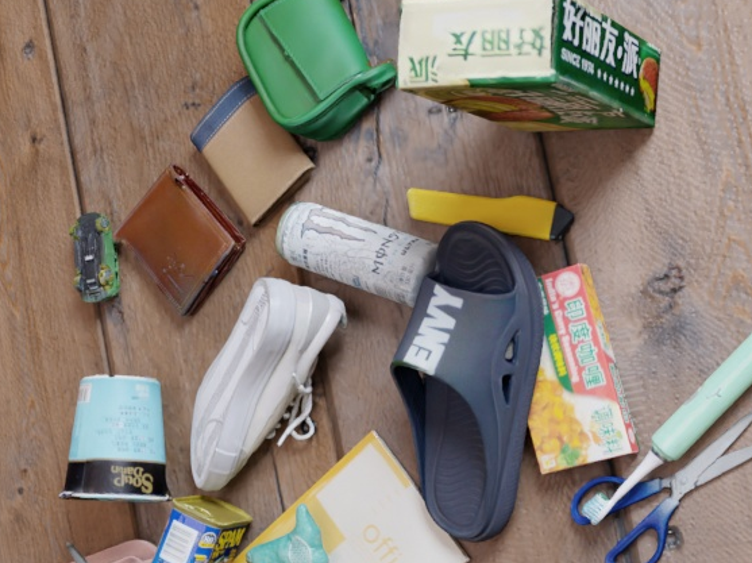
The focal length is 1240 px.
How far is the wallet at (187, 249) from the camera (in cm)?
120.5
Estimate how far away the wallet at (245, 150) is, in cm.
115.4
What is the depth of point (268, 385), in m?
1.089
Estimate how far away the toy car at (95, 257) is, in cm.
125.6
